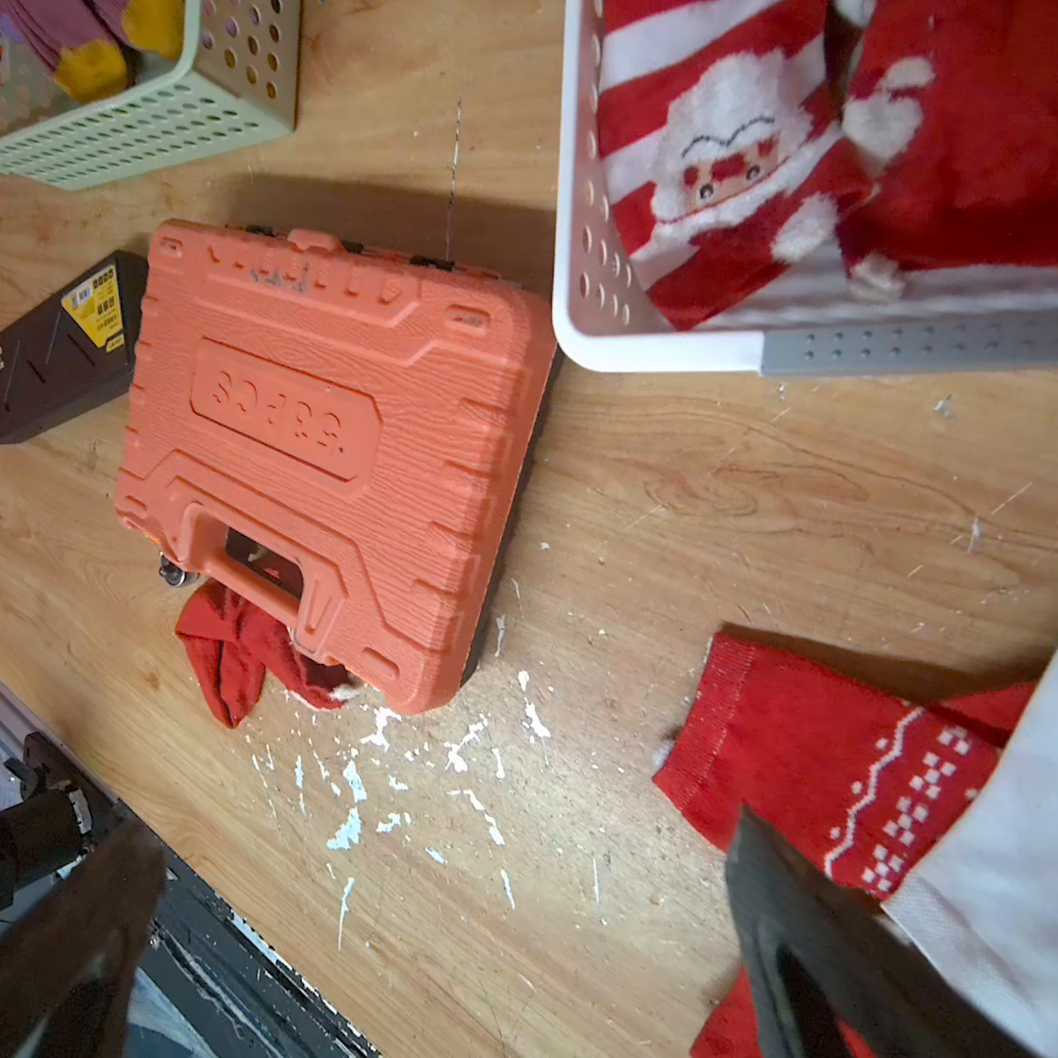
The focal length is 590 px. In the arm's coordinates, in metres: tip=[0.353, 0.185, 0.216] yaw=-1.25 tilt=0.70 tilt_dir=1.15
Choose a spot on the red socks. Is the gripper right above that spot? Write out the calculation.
Red socks: at (716, 174)
Where the gripper would land: (682, 633)
Gap right in the image ≈ 0.018 m
Gap up in the image ≈ 0.162 m
Image right, in the arm's axes = (cos(yaw), sin(yaw)) = (cos(-1.25), sin(-1.25)) = (0.315, -0.949)
Image up, in the arm's axes = (-sin(yaw), cos(yaw)) = (0.949, 0.315)
Move = gap right × image right + gap up × image up = 0.018 × (0.315, -0.949) + 0.162 × (0.949, 0.315) = (0.159, 0.034) m
Target = tip + move = (0.353, 0.185) + (0.159, 0.034) = (0.512, 0.219) m
Length of the move = √(0.159² + 0.034²) = 0.163 m
Lined up (within 0.02 m)? 0.163 ≥ 0.02, so no
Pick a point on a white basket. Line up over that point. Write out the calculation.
White basket: at (659, 342)
Where the gripper would land: (682, 633)
Gap right in the image ≈ 0.008 m (as if seen from straight overhead; perspective puts the point's pixel left of the landing spot)
Gap up in the image ≈ 0.100 m
Image right, in the arm's axes = (cos(yaw), sin(yaw)) = (cos(-1.25), sin(-1.25)) = (0.315, -0.949)
Image up, in the arm's axes = (-sin(yaw), cos(yaw)) = (0.949, 0.315)
Move = gap right × image right + gap up × image up = 0.008 × (0.315, -0.949) + 0.100 × (0.949, 0.315) = (0.097, 0.024) m
Target = tip + move = (0.353, 0.185) + (0.097, 0.024) = (0.450, 0.209) m
Length of the move = √(0.097² + 0.024²) = 0.100 m
Lined up to begin with (within 0.02 m)? 0.100 ≥ 0.02, so no
